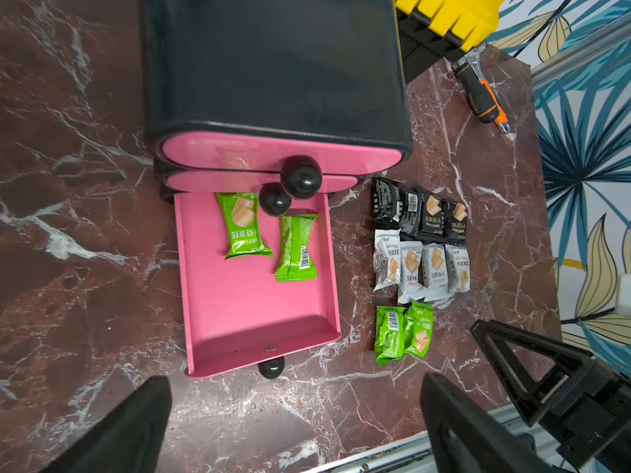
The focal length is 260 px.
is the pulled-out pink drawer at (245, 323) further away than 10 cm from cam
Yes

Depth to the black cabinet at (273, 61), please.
15.9 cm

how much further is the surface at (603, 121) than the surface at (96, 356) from the cam
39.4 cm

Need depth of the surface at (193, 263) from the camera.
27.8 cm

I'd like the distance from the camera to the surface at (519, 396).
23.7 cm

Tell me if the surface at (340, 272) is beyond 80 cm from the camera.
No

Guess how far the surface at (77, 103) is from the lens.
25.4 cm

From the camera, how far is the surface at (431, 144)?
50.3 cm

